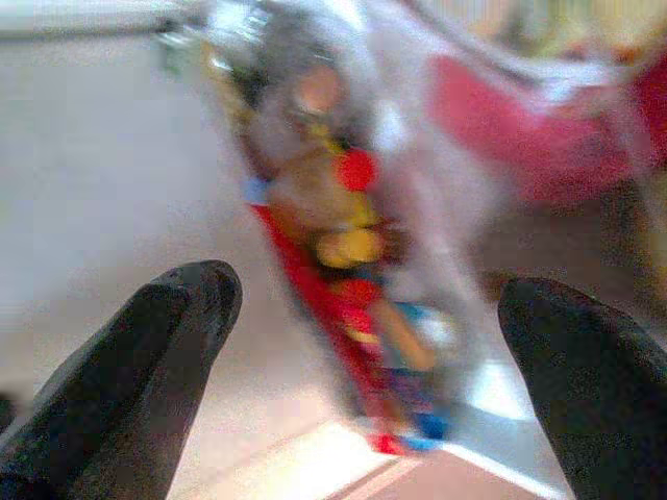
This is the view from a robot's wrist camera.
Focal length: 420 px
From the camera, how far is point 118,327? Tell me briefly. Around 0.067 meters.
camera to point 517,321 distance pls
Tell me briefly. It's about 0.094 meters away.
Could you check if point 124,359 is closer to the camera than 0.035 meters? no
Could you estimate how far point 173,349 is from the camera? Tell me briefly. Point 173,349 sits about 0.068 meters away.
